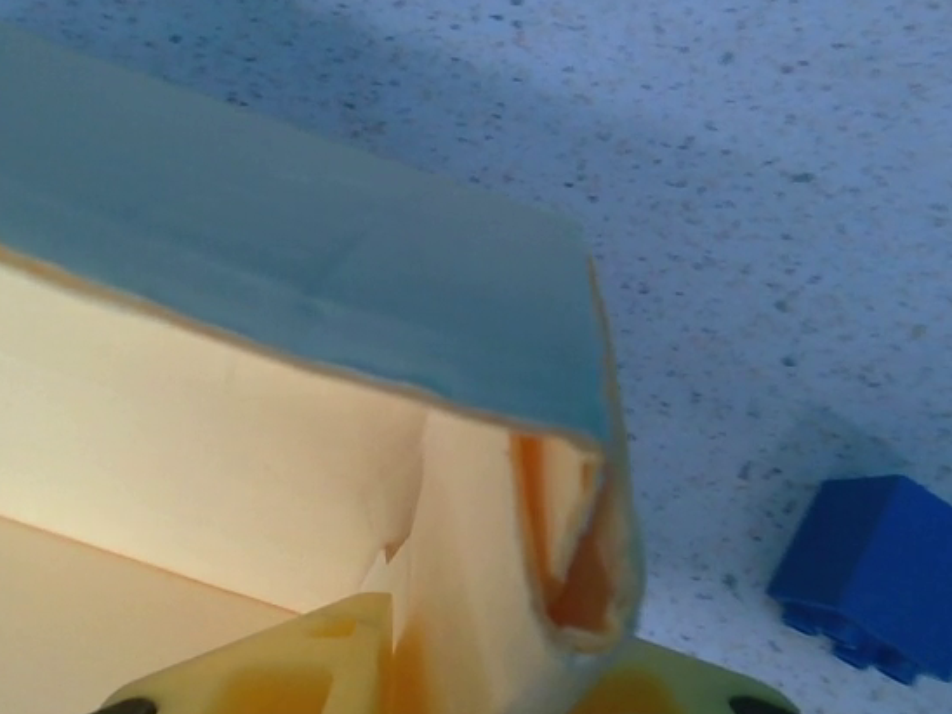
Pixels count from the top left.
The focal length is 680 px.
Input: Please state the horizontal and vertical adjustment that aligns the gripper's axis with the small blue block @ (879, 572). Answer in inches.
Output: 4.2 in right / 1.7 in down
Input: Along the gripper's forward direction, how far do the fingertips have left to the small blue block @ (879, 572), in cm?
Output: around 5.7 cm
